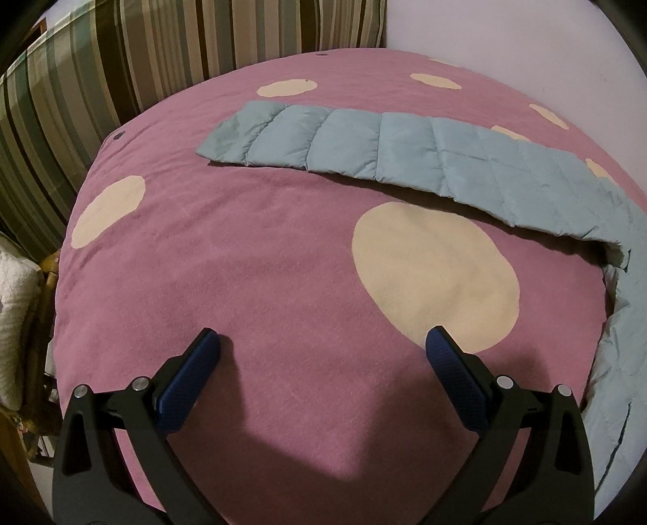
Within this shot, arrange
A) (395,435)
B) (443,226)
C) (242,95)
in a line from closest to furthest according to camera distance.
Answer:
(395,435), (443,226), (242,95)

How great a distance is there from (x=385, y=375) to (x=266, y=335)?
0.184 feet

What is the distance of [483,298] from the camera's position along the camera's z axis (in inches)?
4.46

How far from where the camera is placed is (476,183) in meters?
0.15

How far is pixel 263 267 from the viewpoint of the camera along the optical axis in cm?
13.2

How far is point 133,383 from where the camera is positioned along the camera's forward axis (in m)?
0.06

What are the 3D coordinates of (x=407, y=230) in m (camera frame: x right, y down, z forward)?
(0.051, -0.019, 0.143)

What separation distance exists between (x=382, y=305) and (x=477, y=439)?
0.269ft

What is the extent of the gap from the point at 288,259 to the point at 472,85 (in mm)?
569

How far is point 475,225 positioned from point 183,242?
19.3 centimetres

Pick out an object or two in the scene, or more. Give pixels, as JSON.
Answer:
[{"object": "white cushion", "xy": [16, 319]}]

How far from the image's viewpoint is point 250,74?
0.44 metres

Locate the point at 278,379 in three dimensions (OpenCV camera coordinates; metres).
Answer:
(-0.019, 0.051, 0.098)

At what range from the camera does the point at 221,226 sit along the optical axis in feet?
0.50

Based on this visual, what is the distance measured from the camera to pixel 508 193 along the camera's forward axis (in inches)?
5.75

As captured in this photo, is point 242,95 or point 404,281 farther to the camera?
point 242,95

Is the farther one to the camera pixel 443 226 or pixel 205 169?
pixel 205 169

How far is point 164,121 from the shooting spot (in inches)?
12.26
